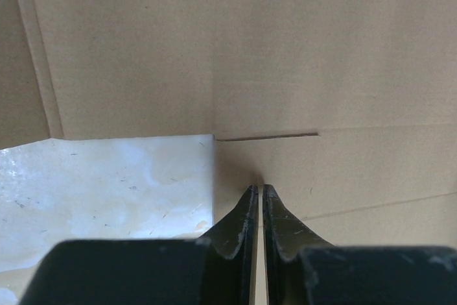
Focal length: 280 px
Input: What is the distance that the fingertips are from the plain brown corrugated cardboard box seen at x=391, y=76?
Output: The distance separating the plain brown corrugated cardboard box from the fingertips is 9.6 cm.
